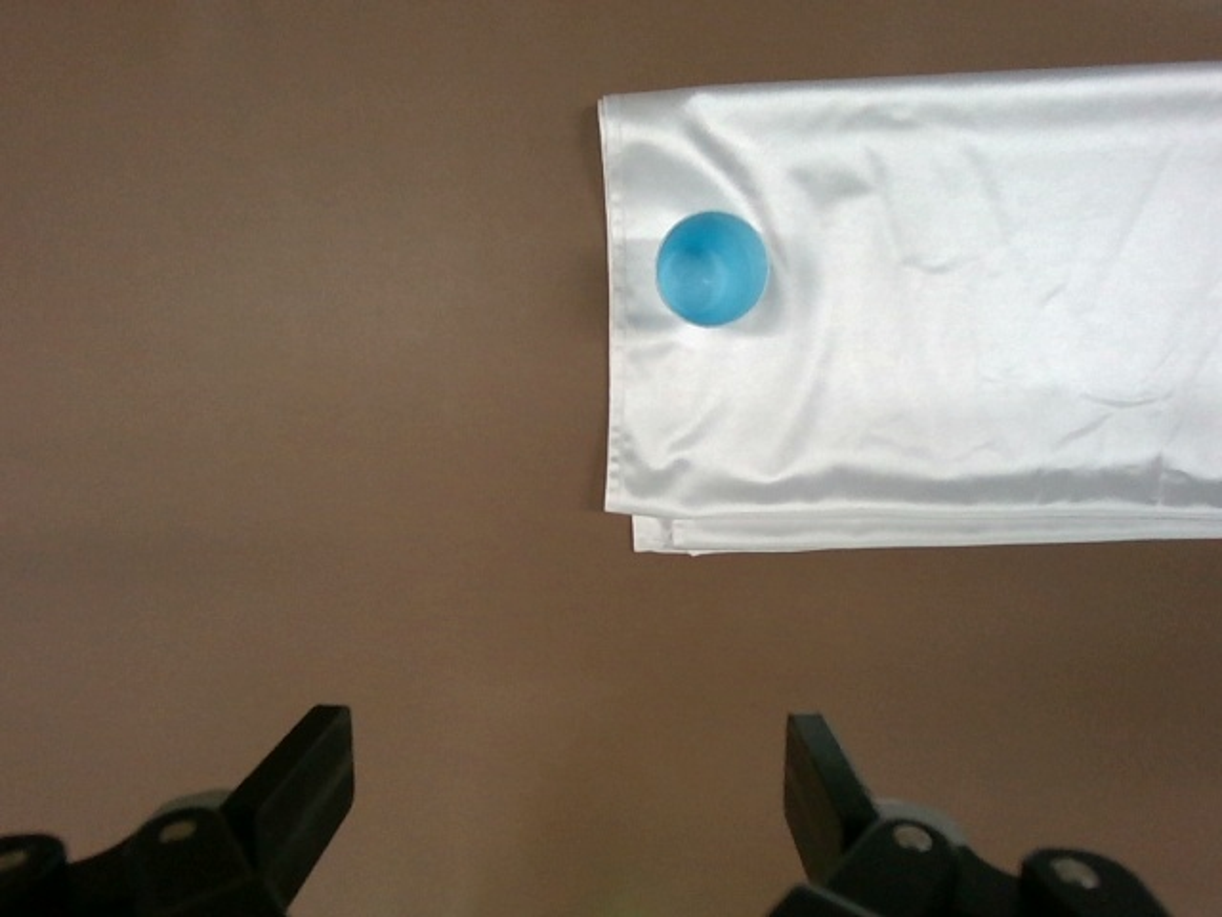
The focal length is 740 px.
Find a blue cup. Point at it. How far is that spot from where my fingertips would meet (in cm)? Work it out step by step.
Where the fingertips would meet: at (570, 746), depth ≈ 16.4 cm
Blue cup: at (711, 258), depth ≈ 48.1 cm
Ahead = object depth - fingertip depth = 48.1 - 16.4 = 31.7 cm
Right of the fingertips ≈ 7.2 cm
Down from the fingertips ≈ -19.7 cm
Straight-line distance = √(ahead² + right² + down²) = √(31.7² + 7.2² + (-19.7)²) = 38.0 cm
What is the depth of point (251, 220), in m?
0.575
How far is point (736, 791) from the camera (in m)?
0.642
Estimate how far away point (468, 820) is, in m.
0.654
